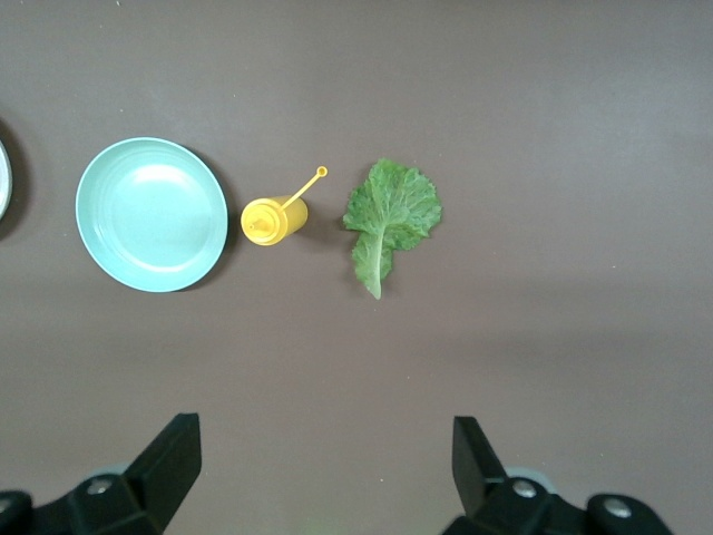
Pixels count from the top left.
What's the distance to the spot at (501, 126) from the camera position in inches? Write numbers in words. twenty-one inches
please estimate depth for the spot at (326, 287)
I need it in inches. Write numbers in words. twenty-three inches
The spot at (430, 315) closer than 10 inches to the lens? no
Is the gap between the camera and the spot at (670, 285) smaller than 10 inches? no
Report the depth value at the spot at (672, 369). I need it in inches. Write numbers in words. twenty-three inches
